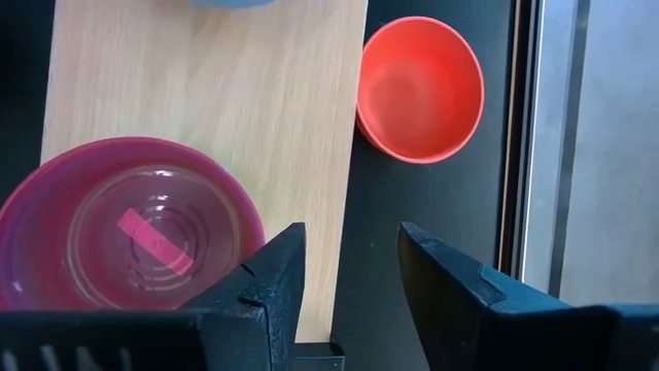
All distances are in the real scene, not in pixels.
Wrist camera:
<question>Report the point-to-point distance between the point at x=313, y=153 and the point at x=62, y=297.</question>
<answer>6.6 inches</answer>
<question>Checking: how far is the point at x=65, y=297 from my camera right now?</question>
<answer>6.8 inches</answer>
<question>Which is the more faraway one, the point at x=62, y=297 or the point at x=71, y=17?</question>
<answer>the point at x=71, y=17</answer>
<question>Ranking the point at x=18, y=103 and the point at x=104, y=130 by distance from the camera, which comes out farther?</question>
<answer>the point at x=18, y=103</answer>
<question>depth from camera for the point at x=313, y=153</question>
<answer>9.6 inches</answer>
